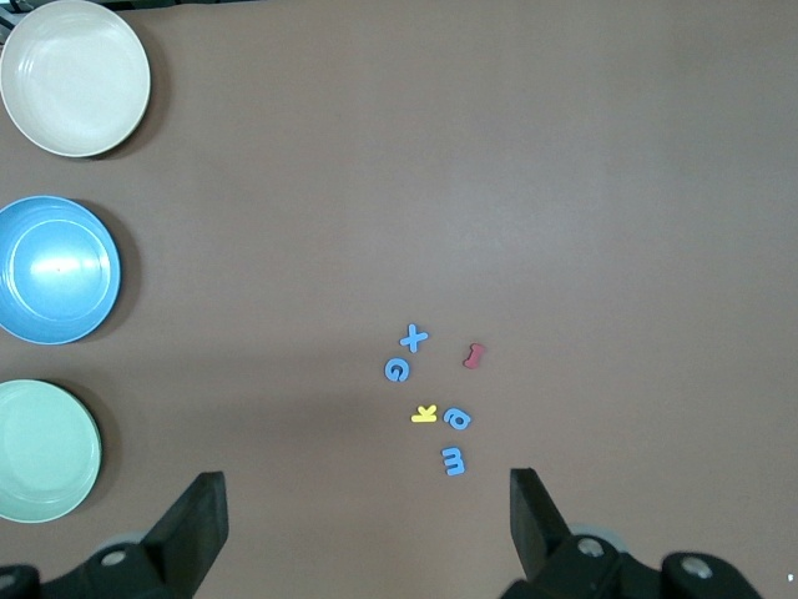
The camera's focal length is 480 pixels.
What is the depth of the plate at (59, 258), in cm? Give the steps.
Real size ≈ 19.3 cm
Opposite edges: (60, 197), (60, 343)
Size in the image = 343 − 197 = 146 px
Distance = focal length × real size ÷ size in the image = 480 × 19.3 ÷ 146 = 63.5 cm
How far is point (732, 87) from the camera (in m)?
0.604
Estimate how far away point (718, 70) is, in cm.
60.4
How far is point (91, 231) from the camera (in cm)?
63.6
